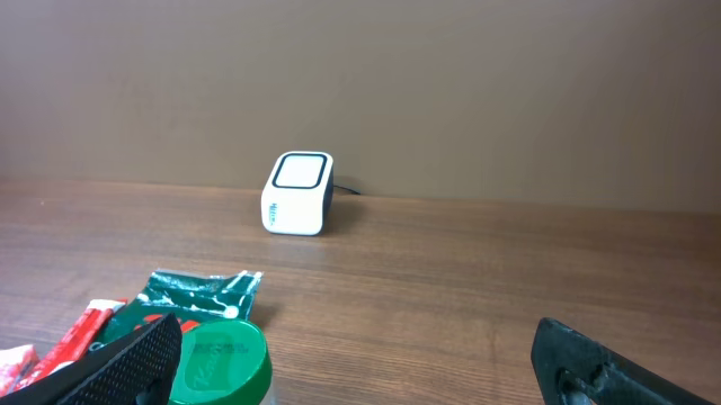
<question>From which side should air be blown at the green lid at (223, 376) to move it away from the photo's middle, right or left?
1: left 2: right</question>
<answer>2</answer>
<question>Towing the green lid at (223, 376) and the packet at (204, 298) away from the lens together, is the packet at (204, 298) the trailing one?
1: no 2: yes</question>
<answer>1</answer>
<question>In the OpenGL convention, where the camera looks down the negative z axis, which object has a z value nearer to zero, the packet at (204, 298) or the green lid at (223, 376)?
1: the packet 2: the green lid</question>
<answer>2</answer>
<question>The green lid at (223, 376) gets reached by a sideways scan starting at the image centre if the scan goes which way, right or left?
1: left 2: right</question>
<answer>1</answer>
